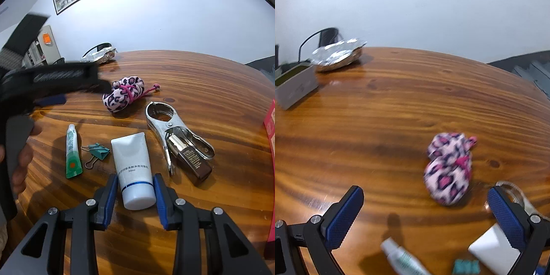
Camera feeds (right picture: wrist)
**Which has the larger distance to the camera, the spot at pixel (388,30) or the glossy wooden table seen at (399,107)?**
spot at pixel (388,30)

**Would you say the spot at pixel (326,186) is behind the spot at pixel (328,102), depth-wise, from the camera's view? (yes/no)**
No

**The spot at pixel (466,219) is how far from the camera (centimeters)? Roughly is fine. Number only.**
14

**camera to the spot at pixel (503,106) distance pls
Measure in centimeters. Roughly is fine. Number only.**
32

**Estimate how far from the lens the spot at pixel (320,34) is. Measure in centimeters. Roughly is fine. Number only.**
136

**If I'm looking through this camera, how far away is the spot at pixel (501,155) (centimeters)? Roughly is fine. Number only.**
21

